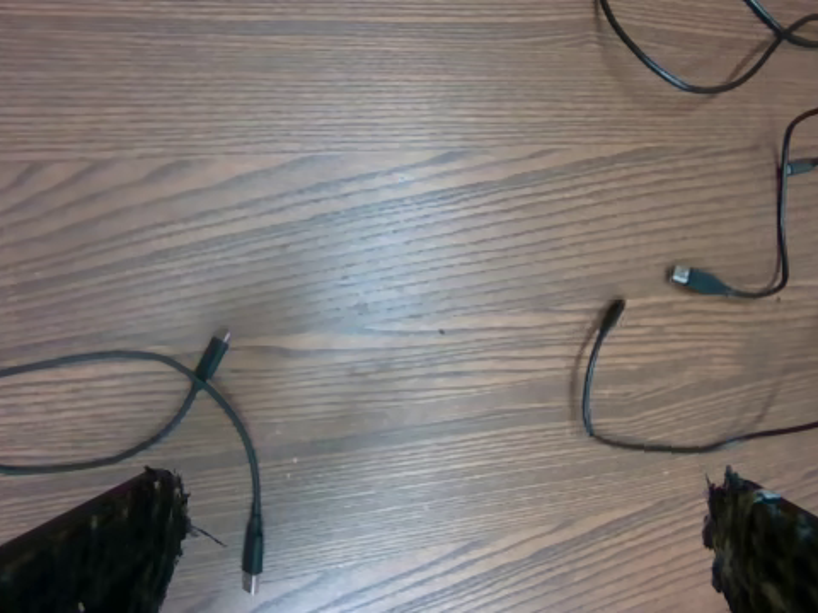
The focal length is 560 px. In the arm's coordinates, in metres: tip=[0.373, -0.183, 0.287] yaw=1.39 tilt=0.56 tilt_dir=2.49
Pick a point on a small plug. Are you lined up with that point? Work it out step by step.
Small plug: at (694, 280)
Spot straight below the gripper: (335, 370)
Error right in the picture ≈ 0.283 m
Error up in the picture ≈ 0.070 m
Picture right, in the arm's axes = (cos(yaw), sin(yaw)) = (cos(1.39), sin(1.39)) = (0.180, 0.984)
Picture up, in the arm's axes = (-sin(yaw), cos(yaw)) = (-0.984, 0.180)
Move = error right · picture right + error up · picture up = 0.283 · (0.180, 0.984) + 0.070 · (-0.984, 0.180) = (-0.018, 0.291) m
Goal = tip + move = (0.373, -0.183) + (-0.018, 0.291) = (0.355, 0.108) m
Length of the move = √((-0.018)² + 0.291²) = 0.292 m
Lined up (within 0.02 m)? 0.292 ≥ 0.02, so no
